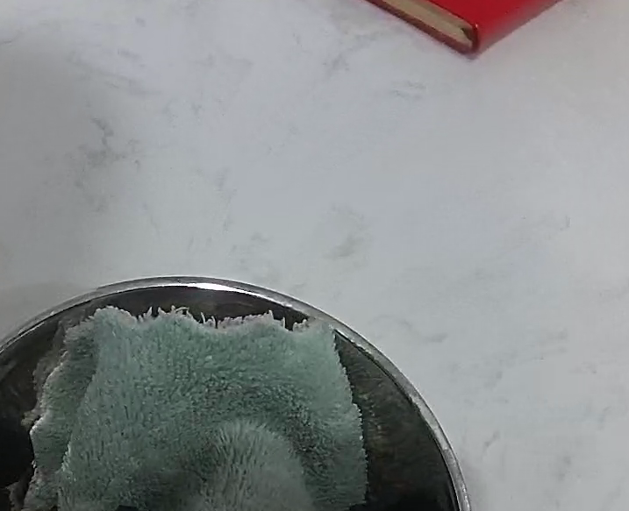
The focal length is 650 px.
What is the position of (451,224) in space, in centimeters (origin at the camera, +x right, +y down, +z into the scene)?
(5.4, -1.3, 25.8)

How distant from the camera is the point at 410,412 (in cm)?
13.1

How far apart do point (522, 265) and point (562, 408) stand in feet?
0.196

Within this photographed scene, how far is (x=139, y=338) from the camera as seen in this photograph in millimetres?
131

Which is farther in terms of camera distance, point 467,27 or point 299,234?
point 467,27

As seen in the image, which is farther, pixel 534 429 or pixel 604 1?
pixel 604 1

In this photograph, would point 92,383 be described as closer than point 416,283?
Yes

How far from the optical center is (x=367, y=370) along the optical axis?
13.6 cm

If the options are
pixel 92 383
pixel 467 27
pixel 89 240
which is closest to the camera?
pixel 92 383

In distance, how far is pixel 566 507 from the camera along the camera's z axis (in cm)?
19.6

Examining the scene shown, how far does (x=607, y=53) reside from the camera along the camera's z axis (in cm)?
35.4

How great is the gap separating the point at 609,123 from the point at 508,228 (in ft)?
0.358

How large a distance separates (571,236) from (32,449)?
22.3cm

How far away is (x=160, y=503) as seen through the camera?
0.115 meters

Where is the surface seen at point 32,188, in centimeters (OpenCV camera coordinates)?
(-11.2, -3.0, 24.8)

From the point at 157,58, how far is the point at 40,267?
12.6 centimetres

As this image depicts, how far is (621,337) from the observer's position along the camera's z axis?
0.238 metres

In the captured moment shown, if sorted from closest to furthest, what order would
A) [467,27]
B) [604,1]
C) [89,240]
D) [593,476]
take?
1. [593,476]
2. [89,240]
3. [467,27]
4. [604,1]

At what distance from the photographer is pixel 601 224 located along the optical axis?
10.64 inches

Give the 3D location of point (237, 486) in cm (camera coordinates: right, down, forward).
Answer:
(-1.4, 4.3, 11.6)

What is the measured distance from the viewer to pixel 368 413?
13.4cm
